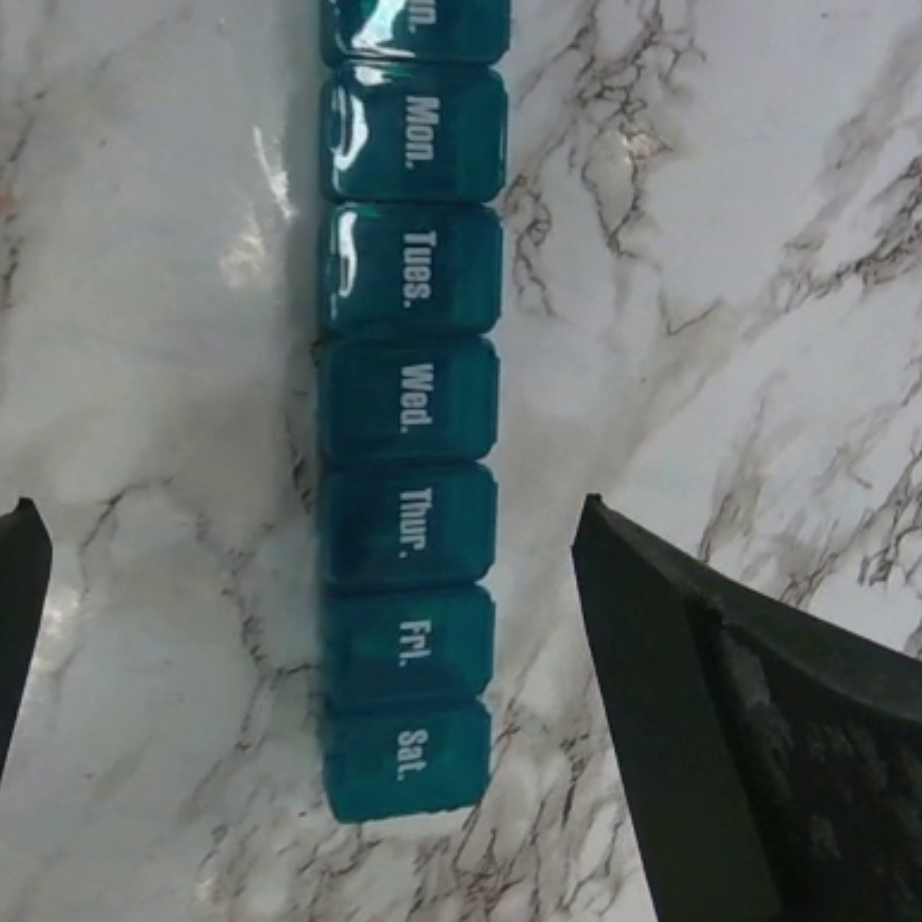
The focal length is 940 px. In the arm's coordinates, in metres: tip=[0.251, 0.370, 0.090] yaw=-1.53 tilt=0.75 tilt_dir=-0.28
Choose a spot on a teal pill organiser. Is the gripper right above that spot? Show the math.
Teal pill organiser: at (403, 268)
Spot straight below the gripper: (227, 446)
Error right in the image ≈ 0.035 m
Error up in the image ≈ 0.042 m
Image right, in the arm's axes = (cos(yaw), sin(yaw)) = (cos(-1.53), sin(-1.53)) = (0.041, -0.999)
Image up, in the arm's axes = (-sin(yaw), cos(yaw)) = (0.999, 0.041)
Move = error right × image right + error up × image up = 0.035 × (0.041, -0.999) + 0.042 × (0.999, 0.041) = (0.043, -0.033) m
Goal = tip + move = (0.251, 0.370) + (0.043, -0.033) = (0.294, 0.337) m
Distance to move = √(0.043² + (-0.033)²) = 0.054 m
Lined up (within 0.02 m)? 0.054 ≥ 0.02, so no
